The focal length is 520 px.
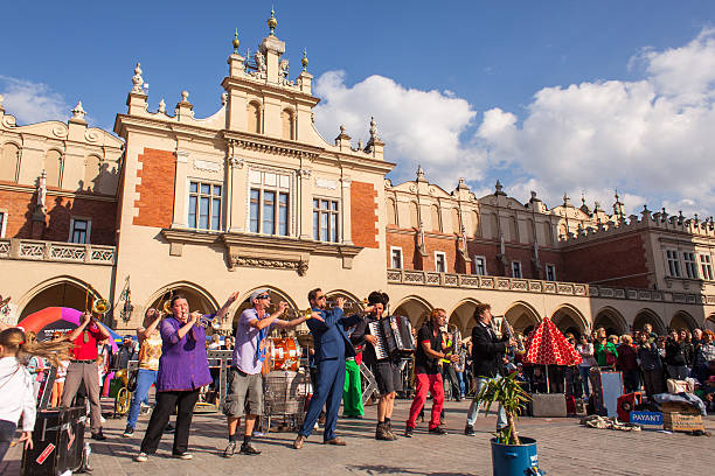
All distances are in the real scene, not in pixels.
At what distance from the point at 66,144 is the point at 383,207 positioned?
15.2 m

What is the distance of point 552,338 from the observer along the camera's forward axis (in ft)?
33.4

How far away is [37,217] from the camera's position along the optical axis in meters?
21.6

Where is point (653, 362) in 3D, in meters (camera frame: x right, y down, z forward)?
(6.07, 2.55, 10.67)

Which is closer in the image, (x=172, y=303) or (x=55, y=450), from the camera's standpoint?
(x=55, y=450)

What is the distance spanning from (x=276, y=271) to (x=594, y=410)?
13669mm

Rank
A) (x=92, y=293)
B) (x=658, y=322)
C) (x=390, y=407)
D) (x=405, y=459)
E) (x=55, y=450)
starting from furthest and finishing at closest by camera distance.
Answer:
(x=658, y=322) → (x=92, y=293) → (x=390, y=407) → (x=405, y=459) → (x=55, y=450)

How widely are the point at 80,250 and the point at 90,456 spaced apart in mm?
14014

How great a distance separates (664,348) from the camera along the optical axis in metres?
12.5

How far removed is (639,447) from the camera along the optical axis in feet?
21.1

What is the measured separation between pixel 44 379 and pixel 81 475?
20.8ft

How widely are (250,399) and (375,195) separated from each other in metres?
18.6

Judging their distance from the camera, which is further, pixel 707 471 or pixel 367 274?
pixel 367 274

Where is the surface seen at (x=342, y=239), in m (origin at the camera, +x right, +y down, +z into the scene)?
(-0.63, 0.08, 22.52)

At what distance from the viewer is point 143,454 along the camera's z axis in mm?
5500

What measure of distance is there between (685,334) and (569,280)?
79.2 ft

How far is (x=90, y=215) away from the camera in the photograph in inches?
925

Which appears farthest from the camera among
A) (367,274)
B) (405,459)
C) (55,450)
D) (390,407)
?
(367,274)

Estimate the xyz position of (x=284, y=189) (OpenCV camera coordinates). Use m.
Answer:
(-3.06, -2.03, 21.84)

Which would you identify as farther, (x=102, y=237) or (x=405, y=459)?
(x=102, y=237)

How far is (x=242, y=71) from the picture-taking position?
22031mm

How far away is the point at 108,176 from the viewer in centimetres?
2486

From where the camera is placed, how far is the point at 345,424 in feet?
27.5
